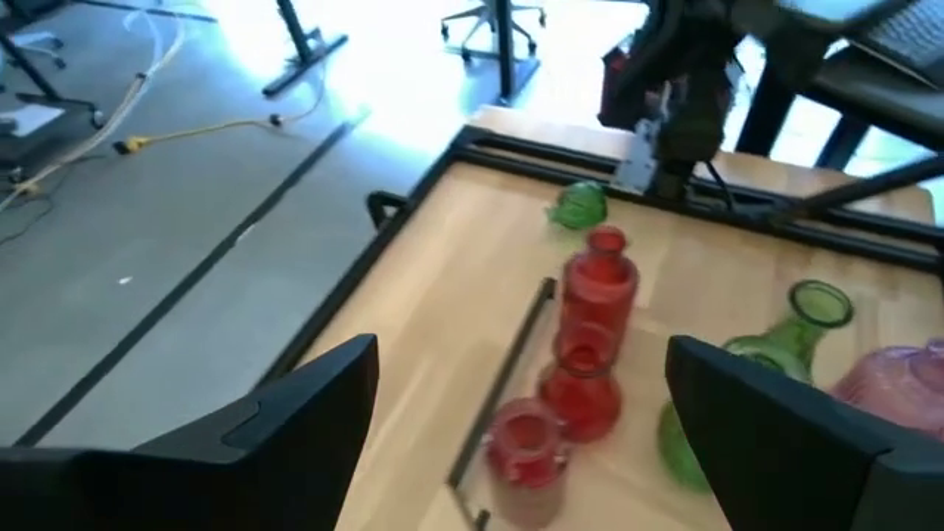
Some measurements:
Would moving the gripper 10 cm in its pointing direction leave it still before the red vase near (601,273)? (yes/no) Yes.
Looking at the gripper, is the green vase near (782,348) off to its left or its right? Right.
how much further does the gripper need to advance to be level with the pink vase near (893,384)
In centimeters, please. About 14.6 cm.
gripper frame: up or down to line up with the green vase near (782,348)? Down.
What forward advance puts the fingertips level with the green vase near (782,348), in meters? About 0.141 m.
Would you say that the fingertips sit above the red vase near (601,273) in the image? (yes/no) No.
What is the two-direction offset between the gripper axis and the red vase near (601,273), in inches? Right 3.2 in, then down 2.6 in.
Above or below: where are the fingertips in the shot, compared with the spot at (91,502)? Above.
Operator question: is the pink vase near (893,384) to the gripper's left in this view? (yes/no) No.
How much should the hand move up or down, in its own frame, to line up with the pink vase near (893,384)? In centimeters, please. Down 10.4 cm.
